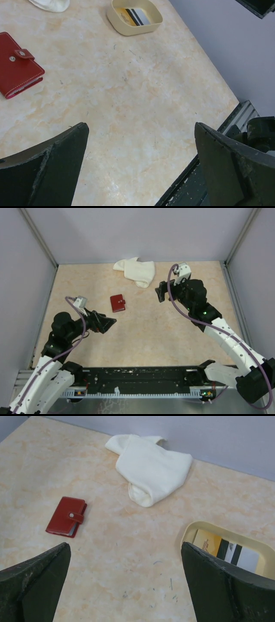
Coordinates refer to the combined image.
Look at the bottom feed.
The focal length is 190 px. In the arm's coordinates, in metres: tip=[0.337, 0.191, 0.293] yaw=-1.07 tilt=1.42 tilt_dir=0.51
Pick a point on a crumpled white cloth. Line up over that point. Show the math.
Crumpled white cloth: pixel (150, 467)
Where the gripper would land: (137, 600)
Error right in the picture ~ 0.045 m
Error up in the picture ~ 0.339 m
Picture right, in the arm's axes = (cos(yaw), sin(yaw)) = (cos(-1.07), sin(-1.07)) = (0.480, -0.877)
Picture up, in the arm's axes = (-sin(yaw), cos(yaw)) = (0.877, 0.480)
Move = error right * picture right + error up * picture up = 0.045 * (0.480, -0.877) + 0.339 * (0.877, 0.480) = (0.319, 0.123) m
New position = tip + move = (0.337, 0.191) + (0.319, 0.123) = (0.656, 0.314) m
Distance to move = sqrt(0.319**2 + 0.123**2) = 0.342 m
Lined up before moving (within 0.02 m)? 0.342 >= 0.02, so no
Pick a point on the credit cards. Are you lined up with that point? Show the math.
Credit cards: pixel (225, 550)
Where the gripper would land: (137, 600)
Error right in the picture ~ 0.198 m
Error up in the picture ~ 0.097 m
Picture right, in the arm's axes = (cos(yaw), sin(yaw)) = (cos(-1.07), sin(-1.07)) = (0.480, -0.877)
Picture up, in the arm's axes = (-sin(yaw), cos(yaw)) = (0.877, 0.480)
Move = error right * picture right + error up * picture up = 0.198 * (0.480, -0.877) + 0.097 * (0.877, 0.480) = (0.180, -0.127) m
New position = tip + move = (0.337, 0.191) + (0.180, -0.127) = (0.517, 0.064) m
Distance to move = sqrt(0.180**2 + (-0.127)**2) = 0.220 m
Lined up (within 0.02 m)? 0.220 >= 0.02, so no
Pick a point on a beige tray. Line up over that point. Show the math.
Beige tray: pixel (188, 533)
Where the gripper would land: (137, 600)
Error right in the picture ~ 0.124 m
Error up in the picture ~ 0.144 m
Picture right, in the arm's axes = (cos(yaw), sin(yaw)) = (cos(-1.07), sin(-1.07)) = (0.480, -0.877)
Picture up, in the arm's axes = (-sin(yaw), cos(yaw)) = (0.877, 0.480)
Move = error right * picture right + error up * picture up = 0.124 * (0.480, -0.877) + 0.144 * (0.877, 0.480) = (0.186, -0.040) m
New position = tip + move = (0.337, 0.191) + (0.186, -0.040) = (0.523, 0.151) m
Distance to move = sqrt(0.186**2 + (-0.040)**2) = 0.190 m
Lined up before moving (within 0.02 m)? 0.190 >= 0.02, so no
